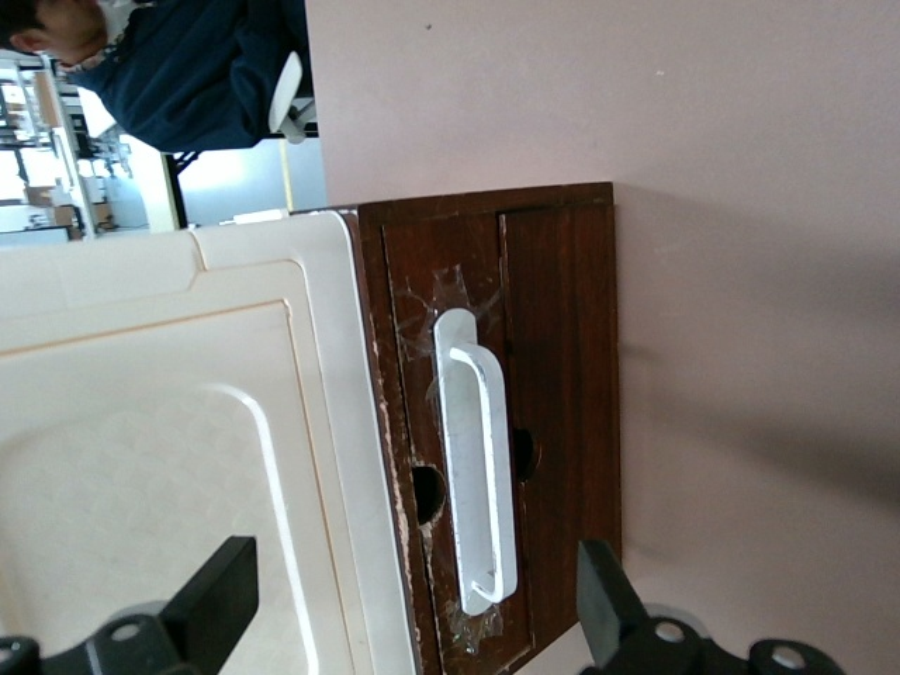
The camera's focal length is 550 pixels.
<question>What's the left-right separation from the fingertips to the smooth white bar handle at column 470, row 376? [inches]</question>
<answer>0.9 in to the right.</answer>
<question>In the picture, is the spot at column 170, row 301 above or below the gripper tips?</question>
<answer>The spot at column 170, row 301 appears above the gripper tips in the picture.</answer>
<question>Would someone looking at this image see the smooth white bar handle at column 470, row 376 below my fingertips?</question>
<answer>No.</answer>
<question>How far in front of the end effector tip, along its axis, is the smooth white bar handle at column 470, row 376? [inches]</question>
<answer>Roughly 6.6 in ahead of the tips.</answer>
